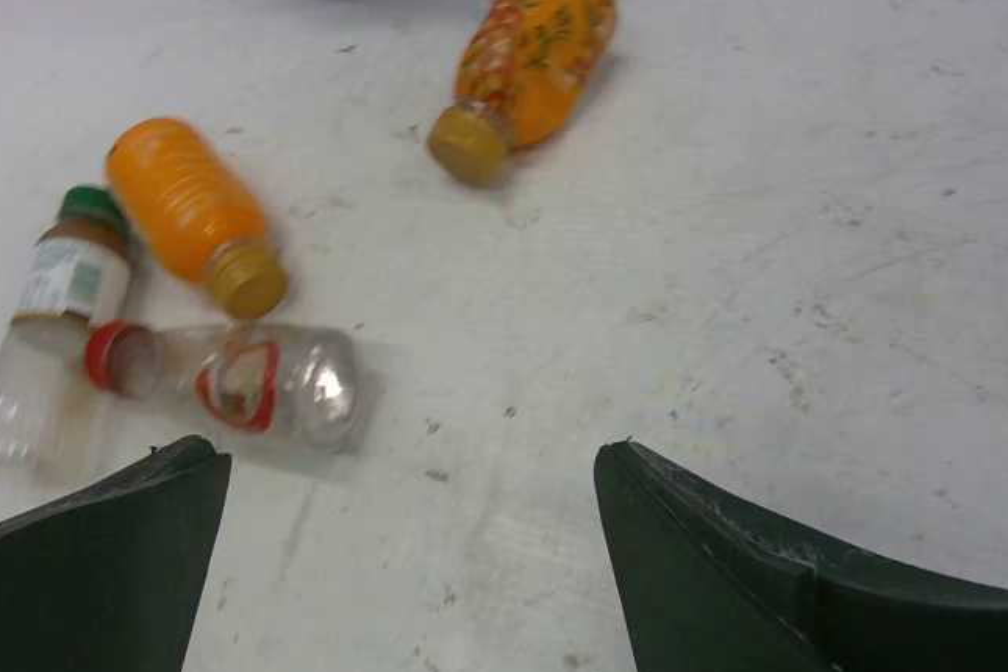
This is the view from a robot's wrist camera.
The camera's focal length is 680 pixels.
Operator: Cropping away the upper part of the picture bit by bit, which of the orange bottle located at column 189, row 205 or the red cap located at column 107, row 336 is the last to remain?
Robot: the red cap
Operator: After a quarter turn clockwise of the image, which of the red cap located at column 107, row 336 or the orange bottle located at column 189, row 205 lies closer to the right edge?
Robot: the orange bottle
